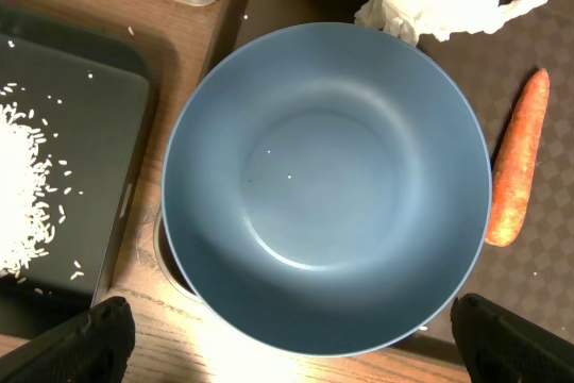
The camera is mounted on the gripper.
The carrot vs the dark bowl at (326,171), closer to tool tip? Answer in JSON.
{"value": "dark bowl"}
